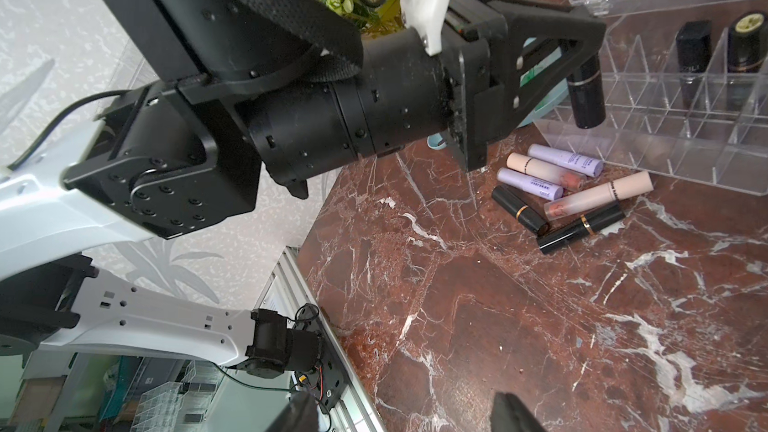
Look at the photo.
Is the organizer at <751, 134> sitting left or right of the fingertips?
Right for the organizer at <751, 134>.
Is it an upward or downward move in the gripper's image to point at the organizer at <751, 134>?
Up, in its own frame.
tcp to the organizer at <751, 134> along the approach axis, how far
Approximately 19.4 cm.
